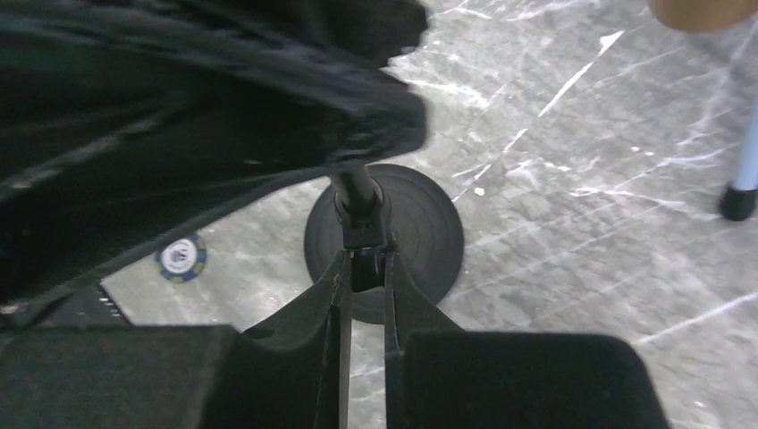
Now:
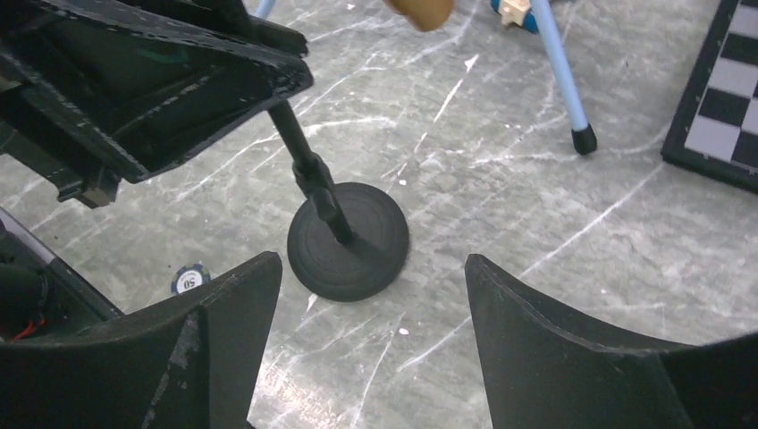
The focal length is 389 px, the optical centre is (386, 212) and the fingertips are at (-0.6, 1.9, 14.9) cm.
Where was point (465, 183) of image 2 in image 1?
[560, 215]
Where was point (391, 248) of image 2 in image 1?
[435, 275]
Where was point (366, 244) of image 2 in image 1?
[405, 262]
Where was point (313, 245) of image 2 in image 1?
[335, 238]
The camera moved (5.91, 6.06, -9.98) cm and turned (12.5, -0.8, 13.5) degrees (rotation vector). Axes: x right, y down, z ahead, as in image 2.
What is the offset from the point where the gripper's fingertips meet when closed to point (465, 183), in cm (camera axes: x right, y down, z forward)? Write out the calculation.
In image 1: (560, 215)
Lens distortion: small
Corrected for the turn = (560, 215) rotated by (-12.5, 0.8, -13.5) degrees = (575, 258)
Disparity in x = 575 - 465 = 110 px
Pixels from centre = 575 - 386 = 189 px
Depth = (focal length · move right - pixels from centre · move ahead) / disparity = (389 · 5.91 - 189 · (-9.98)) / 110 = (2298.99 - (-1886.22)) / 110 = 4185.21 / 110 = 38.0 cm
Right of the camera = (x - centre x) · depth / focal length = (465 - 386) · 38.0 / 389 = 7.7 cm
Down from the camera = (y - centre y) · depth / focal length = (183 - 212) · 38.0 / 389 = -2.8 cm
Offset = (right, down, depth) - fingertips = (7.7, -2.8, 38.0) - (-0.6, 1.9, 14.9) = (8.3, -4.7, 23.1) cm
Would closing now pinch that exact spot? no
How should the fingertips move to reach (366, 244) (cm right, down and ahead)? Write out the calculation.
In image 1: (405, 262)
Lens distortion: small
Corrected for the turn = (405, 262) rotated by (-12.5, 0.8, -13.5) degrees = (434, 345)
Disparity in y = 345 - 244 = 101 px
Pixels from centre = 345 - 212 = 133 px
Depth = (focal length · move down - pixels from centre · move ahead) / disparity = (389 · 6.06 - 133 · (-9.98)) / 101 = (2357.34 - (-1327.34)) / 101 = 3684.68 / 101 = 36.5 cm
Right of the camera = (x - centre x) · depth / focal length = (366 - 386) · 36.5 / 389 = -1.9 cm
Down from the camera = (y - centre y) · depth / focal length = (244 - 212) · 36.5 / 389 = 3.0 cm
Offset = (right, down, depth) - fingertips = (-1.9, 3.0, 36.5) - (-0.6, 1.9, 14.9) = (-1.3, 1.1, 21.6) cm
Would closing now pinch that exact spot? no
